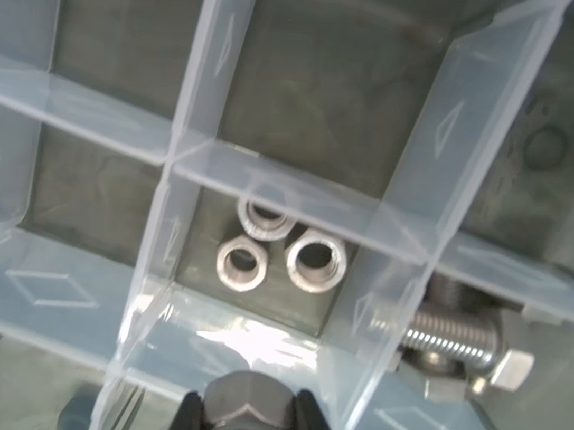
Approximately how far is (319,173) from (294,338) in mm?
68

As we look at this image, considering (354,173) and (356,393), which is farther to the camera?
(354,173)

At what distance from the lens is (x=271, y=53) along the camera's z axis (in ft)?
0.440

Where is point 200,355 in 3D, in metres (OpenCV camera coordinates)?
(-0.031, 0.047, 0.124)

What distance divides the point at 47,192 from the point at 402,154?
0.497 feet

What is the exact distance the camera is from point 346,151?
0.144 m

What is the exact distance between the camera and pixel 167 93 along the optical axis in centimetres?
13.7

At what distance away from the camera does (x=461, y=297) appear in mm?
141

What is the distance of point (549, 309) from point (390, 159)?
2.69 inches

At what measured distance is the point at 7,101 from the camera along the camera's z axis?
0.279 feet

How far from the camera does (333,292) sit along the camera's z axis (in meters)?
0.159

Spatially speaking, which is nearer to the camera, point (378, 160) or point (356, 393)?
point (356, 393)

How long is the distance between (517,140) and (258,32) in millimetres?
104

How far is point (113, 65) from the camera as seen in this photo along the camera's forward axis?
134 mm

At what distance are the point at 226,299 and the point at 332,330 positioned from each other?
4.7cm

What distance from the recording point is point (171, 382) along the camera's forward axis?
10.8 centimetres

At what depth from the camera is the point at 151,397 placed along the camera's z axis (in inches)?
6.79

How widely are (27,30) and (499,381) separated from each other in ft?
0.644

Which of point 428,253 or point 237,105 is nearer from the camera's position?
point 428,253

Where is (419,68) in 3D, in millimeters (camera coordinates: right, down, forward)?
(48, -51, 136)

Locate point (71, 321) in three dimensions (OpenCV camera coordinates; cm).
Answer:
(-7.3, 3.4, 11.3)
